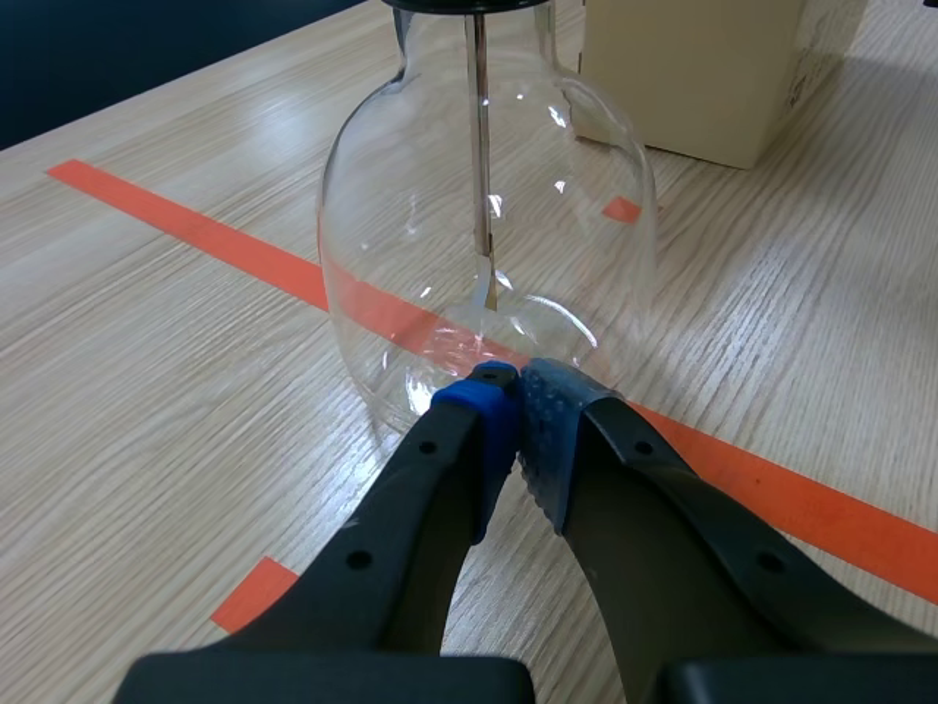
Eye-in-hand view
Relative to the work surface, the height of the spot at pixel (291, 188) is 0.0 centimetres.
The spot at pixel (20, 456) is 0.0 centimetres above the work surface.
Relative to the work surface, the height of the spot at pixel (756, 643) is 7.7 centimetres.
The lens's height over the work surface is 14.5 centimetres.
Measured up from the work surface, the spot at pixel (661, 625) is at 5.9 centimetres.
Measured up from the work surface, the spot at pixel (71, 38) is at 3.2 centimetres.
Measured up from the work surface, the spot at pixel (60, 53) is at 2.7 centimetres.
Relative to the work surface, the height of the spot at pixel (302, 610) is 8.5 centimetres.
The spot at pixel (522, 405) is 5.0 centimetres above the work surface.
